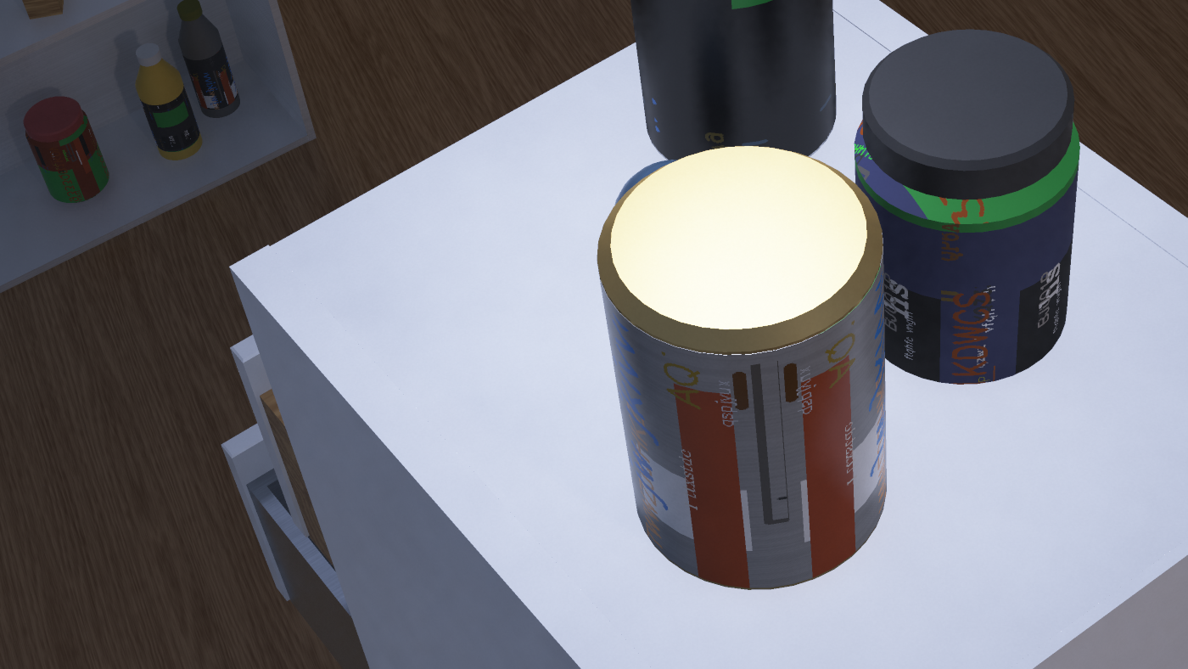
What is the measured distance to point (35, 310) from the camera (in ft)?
8.51

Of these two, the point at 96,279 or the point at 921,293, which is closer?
the point at 921,293

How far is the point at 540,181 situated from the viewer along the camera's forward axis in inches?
28.30

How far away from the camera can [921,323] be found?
0.61 metres

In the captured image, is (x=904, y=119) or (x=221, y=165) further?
(x=221, y=165)

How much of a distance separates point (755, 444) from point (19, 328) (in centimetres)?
216.8

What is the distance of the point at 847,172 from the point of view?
70.5 centimetres

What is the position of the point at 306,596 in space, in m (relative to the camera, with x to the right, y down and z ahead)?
(-0.152, 0.139, 1.105)

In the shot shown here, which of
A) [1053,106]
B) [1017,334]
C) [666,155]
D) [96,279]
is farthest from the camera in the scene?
[96,279]

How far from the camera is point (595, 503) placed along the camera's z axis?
62.3cm

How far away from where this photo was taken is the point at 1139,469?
609mm

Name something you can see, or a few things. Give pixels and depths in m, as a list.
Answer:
- jar (971, 201): 0.579 m

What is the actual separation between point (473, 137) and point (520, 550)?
18.3 centimetres

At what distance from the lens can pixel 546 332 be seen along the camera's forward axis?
2.203 feet

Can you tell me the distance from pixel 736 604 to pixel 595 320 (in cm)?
12.0

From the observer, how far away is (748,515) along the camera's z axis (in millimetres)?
565

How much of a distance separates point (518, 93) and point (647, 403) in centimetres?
224.6

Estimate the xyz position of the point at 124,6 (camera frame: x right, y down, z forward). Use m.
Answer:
(-0.555, -0.388, 2.465)
